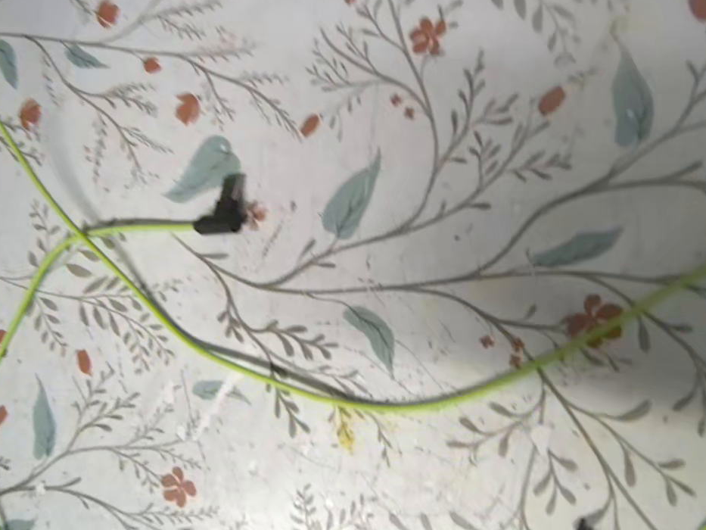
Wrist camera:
what depth is the surface at 321,329 at
Answer: 18.4 centimetres.
How far back from the lens is the surface at 363,257?
Answer: 18.1 centimetres.
In this image, which is closer: the surface at 629,378 or the surface at 420,48?
Answer: The surface at 629,378.
